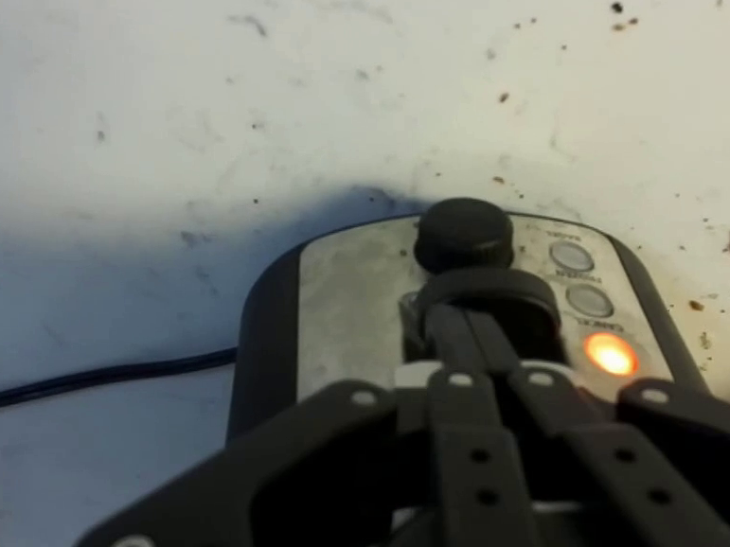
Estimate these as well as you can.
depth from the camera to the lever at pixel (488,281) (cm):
18.2
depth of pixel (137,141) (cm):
22.5
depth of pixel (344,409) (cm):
11.6
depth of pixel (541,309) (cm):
17.9
